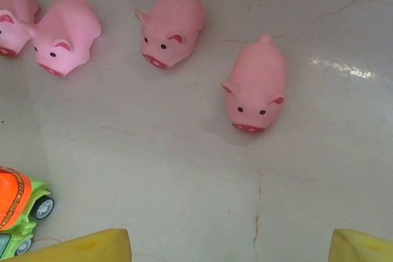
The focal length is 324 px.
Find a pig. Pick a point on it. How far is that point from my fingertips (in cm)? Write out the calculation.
Where the fingertips would meet: pixel (231, 246), depth ≈ 9.4 cm
Pig: pixel (254, 85), depth ≈ 16.0 cm
Forward = object depth − fingertip depth = 16.0 − 9.4 = 6.6 cm
Right of the fingertips ≈ 1.3 cm
Down from the fingertips ≈ -5.6 cm
Distance = √(forward² + right² + down²) = √(6.6² + 1.3² + (-5.6)²) = 8.8 cm
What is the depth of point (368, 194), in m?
0.166
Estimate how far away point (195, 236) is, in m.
0.170
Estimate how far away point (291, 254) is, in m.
0.162
